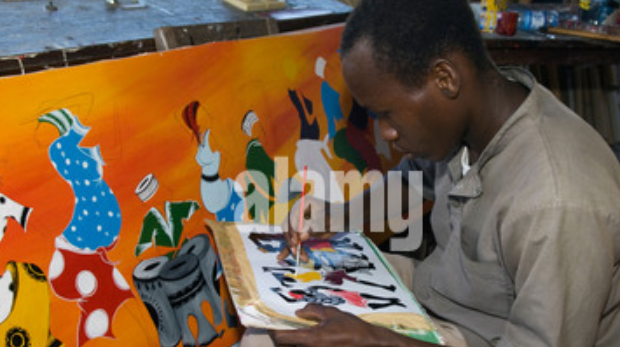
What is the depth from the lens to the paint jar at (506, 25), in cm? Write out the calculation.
Opposite edges: (506, 10), (506, 36)
Real size across the line of sight: about 12.9 cm
Apparent size = 36 - 10 = 26 px
Focal length: about 630 px
Depth = focal length * real size / apparent size = 630 * 12.9 / 26 = 312.6 cm
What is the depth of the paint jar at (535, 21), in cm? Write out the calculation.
Opposite edges: (517, 20), (559, 20)
Real size across the line of sight: about 22.6 cm
Apparent size = 559 - 517 = 42 px
Depth = focal length * real size / apparent size = 630 * 22.6 / 42 = 339.0 cm
